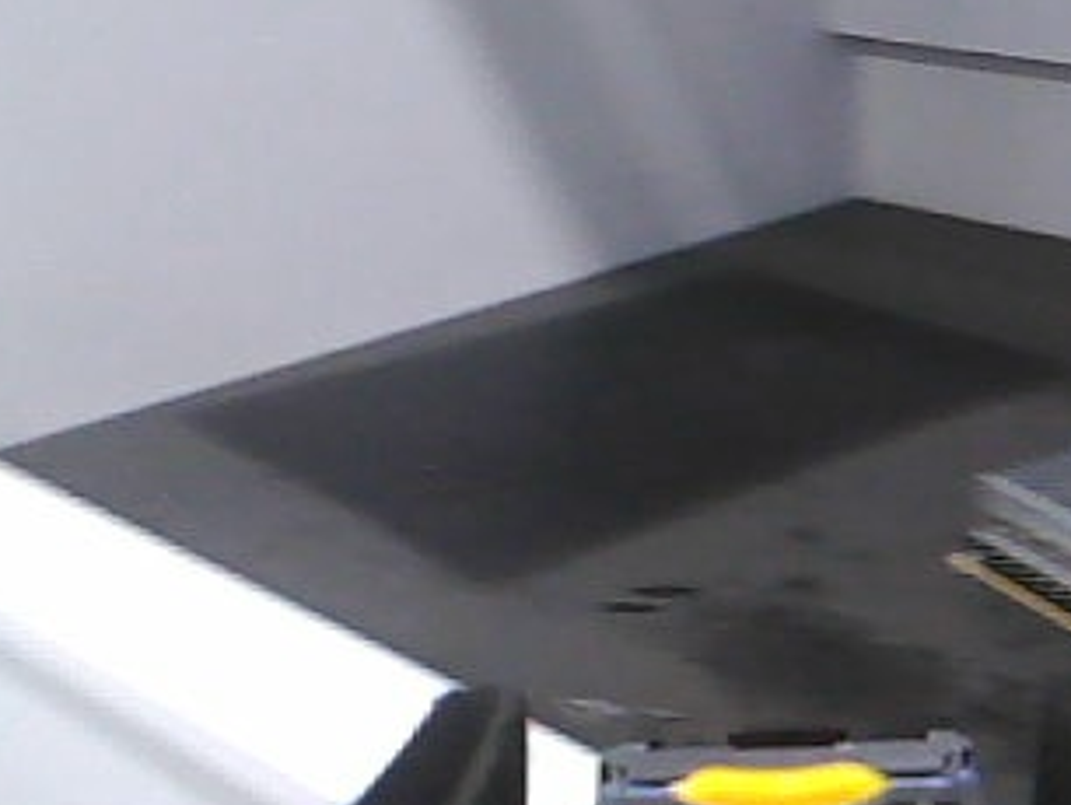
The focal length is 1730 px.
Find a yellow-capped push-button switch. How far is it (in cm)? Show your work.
Position in the image: (789, 796)
Edge pixels: (681, 800), (887, 789)
Span in the image = √((887 - 681)² + (800 - 789)²) = 206 px
Real span ≈ 1.5 cm
Depth = focal length · real span / span in the image = 1730 · 1.5 / 206 = 12.6 cm
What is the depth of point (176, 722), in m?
0.600
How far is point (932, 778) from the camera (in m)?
0.129
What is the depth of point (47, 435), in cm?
87.0
